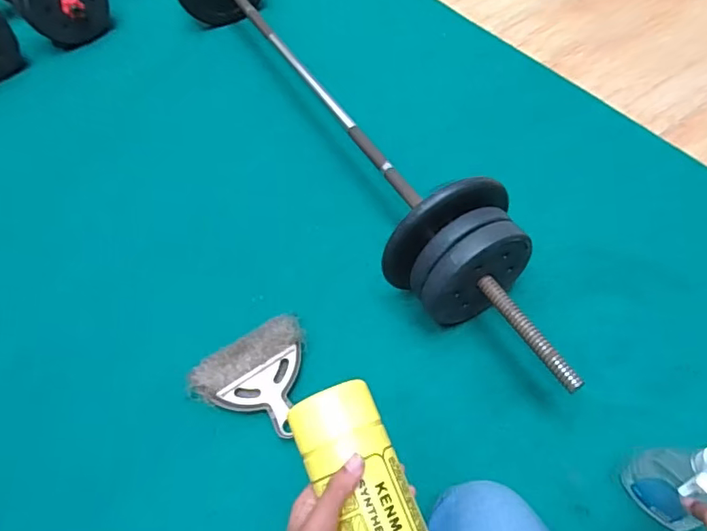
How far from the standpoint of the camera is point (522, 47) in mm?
1216

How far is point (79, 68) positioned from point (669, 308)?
139.4cm

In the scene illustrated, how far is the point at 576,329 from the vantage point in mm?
810

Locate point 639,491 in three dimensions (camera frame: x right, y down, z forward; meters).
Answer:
(0.364, 0.288, 0.644)

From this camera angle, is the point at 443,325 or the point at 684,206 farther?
the point at 684,206

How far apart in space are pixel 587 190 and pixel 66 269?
0.980 m

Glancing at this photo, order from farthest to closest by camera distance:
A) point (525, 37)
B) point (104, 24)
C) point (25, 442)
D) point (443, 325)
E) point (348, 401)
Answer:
point (104, 24) > point (525, 37) > point (25, 442) > point (443, 325) > point (348, 401)

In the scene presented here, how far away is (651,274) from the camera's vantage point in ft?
2.873

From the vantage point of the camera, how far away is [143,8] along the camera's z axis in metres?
1.421

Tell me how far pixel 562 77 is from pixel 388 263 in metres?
0.648

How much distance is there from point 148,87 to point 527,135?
87.2 cm

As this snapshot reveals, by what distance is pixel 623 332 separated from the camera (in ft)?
2.682

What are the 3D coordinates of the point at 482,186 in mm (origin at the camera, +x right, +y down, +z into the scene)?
(177, -107, 723)

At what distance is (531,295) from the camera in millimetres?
857

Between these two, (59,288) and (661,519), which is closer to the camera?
(661,519)

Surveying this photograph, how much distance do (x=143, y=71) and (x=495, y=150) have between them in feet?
2.805

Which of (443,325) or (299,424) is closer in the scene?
(299,424)

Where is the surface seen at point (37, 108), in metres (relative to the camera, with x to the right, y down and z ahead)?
(-0.715, -0.358, 1.350)

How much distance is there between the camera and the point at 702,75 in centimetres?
109.2

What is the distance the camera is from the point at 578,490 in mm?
677

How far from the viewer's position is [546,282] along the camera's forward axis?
869 millimetres

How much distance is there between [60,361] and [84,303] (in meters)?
0.115

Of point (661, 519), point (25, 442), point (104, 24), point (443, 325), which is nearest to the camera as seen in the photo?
point (661, 519)
